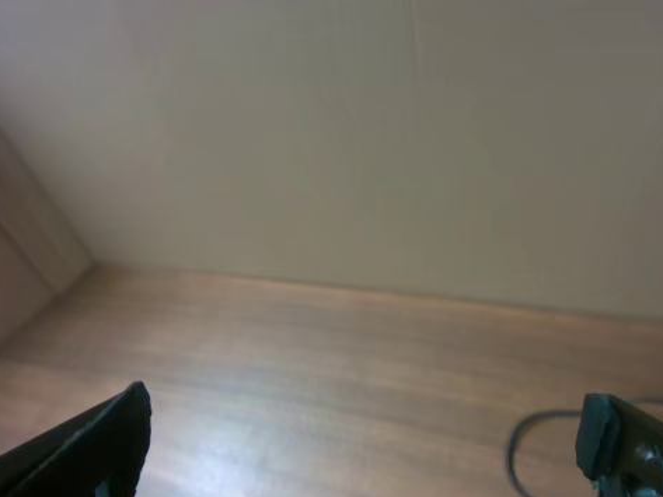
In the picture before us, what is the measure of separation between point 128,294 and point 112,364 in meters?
0.192

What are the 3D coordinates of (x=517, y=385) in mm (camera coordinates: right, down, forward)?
(246, 181, 576)

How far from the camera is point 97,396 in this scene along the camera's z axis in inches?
30.05

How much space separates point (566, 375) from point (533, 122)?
329mm

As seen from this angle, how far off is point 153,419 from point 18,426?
9.47 inches

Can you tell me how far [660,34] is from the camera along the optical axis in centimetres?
38.8

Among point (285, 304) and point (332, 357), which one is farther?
point (285, 304)

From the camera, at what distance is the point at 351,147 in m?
0.612

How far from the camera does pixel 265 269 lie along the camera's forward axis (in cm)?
87.2

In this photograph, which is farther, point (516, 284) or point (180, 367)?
point (180, 367)

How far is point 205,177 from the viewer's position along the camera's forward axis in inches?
30.21

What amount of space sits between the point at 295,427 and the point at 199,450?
0.440 feet

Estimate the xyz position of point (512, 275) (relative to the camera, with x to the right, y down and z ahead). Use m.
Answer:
(0.265, 0.039, 0.644)

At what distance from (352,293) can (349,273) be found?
1.50 inches

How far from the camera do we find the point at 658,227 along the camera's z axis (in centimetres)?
50.8

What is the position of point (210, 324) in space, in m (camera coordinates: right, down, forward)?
(-0.212, 0.135, 0.832)

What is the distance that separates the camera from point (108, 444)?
0.273ft

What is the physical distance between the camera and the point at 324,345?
0.722m

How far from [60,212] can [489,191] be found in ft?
2.954

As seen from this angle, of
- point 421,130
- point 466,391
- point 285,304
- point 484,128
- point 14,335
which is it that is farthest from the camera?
point 14,335

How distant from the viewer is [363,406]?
2.027ft

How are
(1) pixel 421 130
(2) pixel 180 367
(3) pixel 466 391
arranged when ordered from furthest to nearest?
1. (2) pixel 180 367
2. (3) pixel 466 391
3. (1) pixel 421 130
